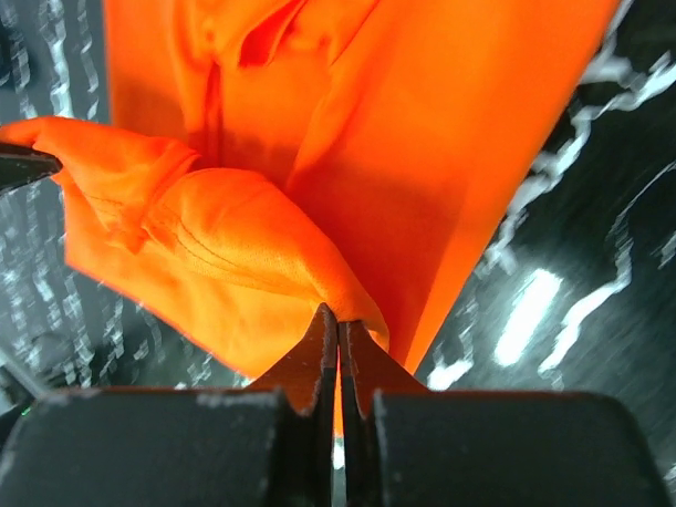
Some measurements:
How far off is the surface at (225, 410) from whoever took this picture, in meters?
0.033 meters
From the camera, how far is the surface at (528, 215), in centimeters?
16.3 centimeters
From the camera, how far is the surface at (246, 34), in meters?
0.180 meters
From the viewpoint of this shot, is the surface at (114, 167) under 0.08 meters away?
no
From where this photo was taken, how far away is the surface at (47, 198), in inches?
15.1 inches
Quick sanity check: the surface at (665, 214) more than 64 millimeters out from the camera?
yes
